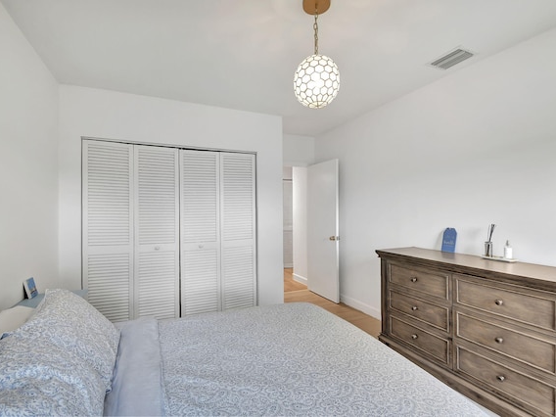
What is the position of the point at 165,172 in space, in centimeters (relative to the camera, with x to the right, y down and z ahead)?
(-124, -40, 305)

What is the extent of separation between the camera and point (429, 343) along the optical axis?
2236 mm

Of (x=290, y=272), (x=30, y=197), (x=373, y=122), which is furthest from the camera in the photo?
(x=290, y=272)

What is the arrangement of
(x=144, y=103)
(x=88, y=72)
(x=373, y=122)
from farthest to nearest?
(x=373, y=122) → (x=144, y=103) → (x=88, y=72)

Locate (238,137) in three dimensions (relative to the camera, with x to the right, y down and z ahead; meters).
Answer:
(-0.49, -0.87, 3.38)

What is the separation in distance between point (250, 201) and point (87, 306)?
225 centimetres

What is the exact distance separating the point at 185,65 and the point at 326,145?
2589 millimetres

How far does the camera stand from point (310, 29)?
6.11 feet

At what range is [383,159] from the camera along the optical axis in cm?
335

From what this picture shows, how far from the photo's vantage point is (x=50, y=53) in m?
2.15

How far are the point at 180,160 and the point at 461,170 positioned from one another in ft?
9.28

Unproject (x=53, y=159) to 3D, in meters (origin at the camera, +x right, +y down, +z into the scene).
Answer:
(-2.03, -0.45, 2.48)

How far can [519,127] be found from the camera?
2.11m

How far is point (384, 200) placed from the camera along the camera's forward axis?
11.0 ft

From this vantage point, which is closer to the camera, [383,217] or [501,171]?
[501,171]

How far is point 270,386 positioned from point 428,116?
2808 mm

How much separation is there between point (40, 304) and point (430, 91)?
337 cm

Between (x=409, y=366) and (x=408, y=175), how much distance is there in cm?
225

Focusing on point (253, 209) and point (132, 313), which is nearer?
point (132, 313)

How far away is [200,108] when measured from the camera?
3.19 m

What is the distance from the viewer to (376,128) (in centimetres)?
343

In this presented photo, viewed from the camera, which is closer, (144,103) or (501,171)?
(501,171)

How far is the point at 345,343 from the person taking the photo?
4.73 feet
